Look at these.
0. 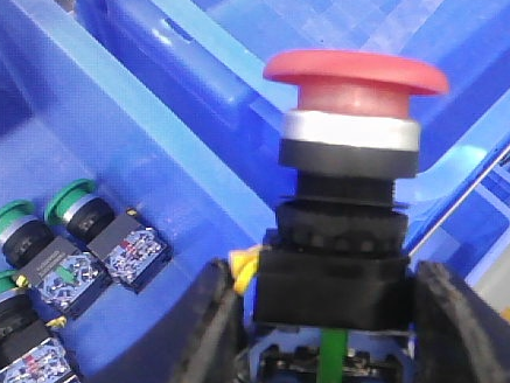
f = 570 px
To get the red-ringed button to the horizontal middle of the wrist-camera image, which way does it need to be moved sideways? Left
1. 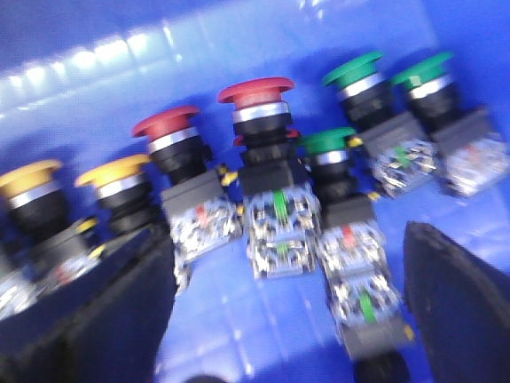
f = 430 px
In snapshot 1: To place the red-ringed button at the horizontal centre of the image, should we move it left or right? Right
